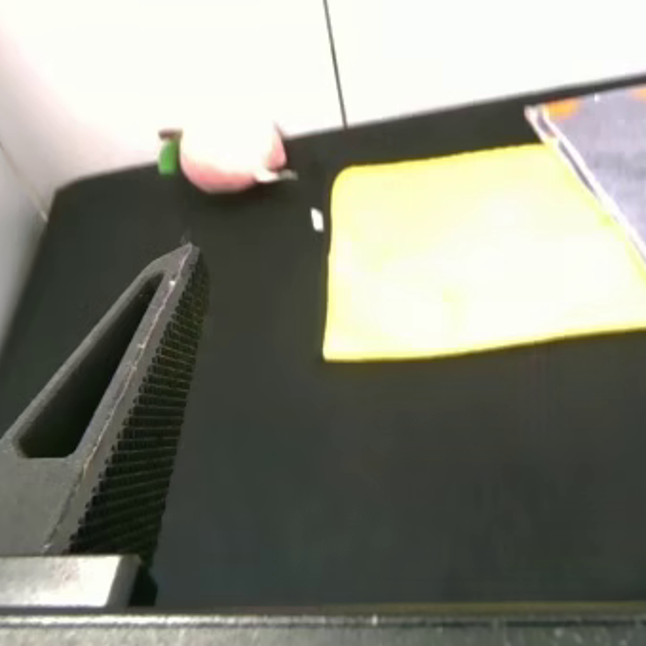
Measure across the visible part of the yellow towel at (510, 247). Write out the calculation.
Real size ≈ 27.5 cm
Opposite edges: (328, 270), (622, 233)
Size in the image = sqrt((622 - 328)^2 + (270 - 233)^2) = 296 px
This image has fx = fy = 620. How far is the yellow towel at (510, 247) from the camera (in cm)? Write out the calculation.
Distance = focal length * real size / size in the image = 620 * 27.5 / 296 = 57.6 cm
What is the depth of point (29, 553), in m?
0.071
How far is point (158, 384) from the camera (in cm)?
10.2
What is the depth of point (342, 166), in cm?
69.0
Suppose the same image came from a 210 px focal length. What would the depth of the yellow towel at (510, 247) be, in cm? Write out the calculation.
Distance = focal length * real size / size in the image = 210 * 27.5 / 296 = 19.5 cm
